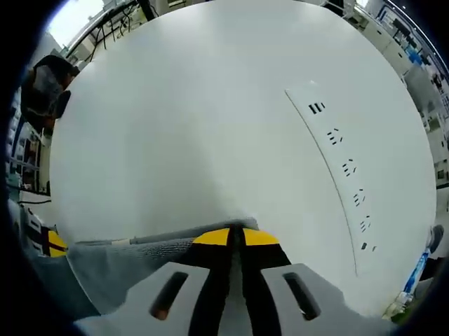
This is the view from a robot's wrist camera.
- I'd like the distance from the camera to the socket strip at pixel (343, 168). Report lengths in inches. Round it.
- 5 inches
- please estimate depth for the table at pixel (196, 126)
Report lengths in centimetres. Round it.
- 15 centimetres
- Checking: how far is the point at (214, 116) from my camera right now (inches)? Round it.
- 6 inches
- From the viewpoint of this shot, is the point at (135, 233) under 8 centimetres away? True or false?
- false
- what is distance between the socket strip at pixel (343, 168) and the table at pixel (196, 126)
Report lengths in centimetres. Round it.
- 18 centimetres
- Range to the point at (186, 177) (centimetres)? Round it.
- 14 centimetres
